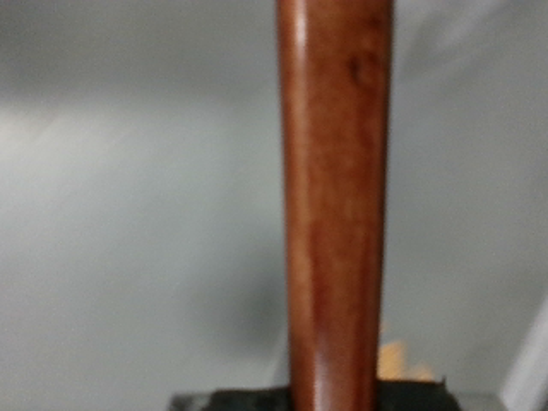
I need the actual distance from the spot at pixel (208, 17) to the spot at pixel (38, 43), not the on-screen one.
5.9 cm

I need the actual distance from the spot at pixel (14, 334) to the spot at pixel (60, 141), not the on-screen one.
8.1 cm

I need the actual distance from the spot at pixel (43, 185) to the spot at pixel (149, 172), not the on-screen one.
3.9 cm

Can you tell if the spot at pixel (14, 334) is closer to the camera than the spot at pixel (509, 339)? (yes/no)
yes

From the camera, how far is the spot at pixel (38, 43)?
18.0 cm

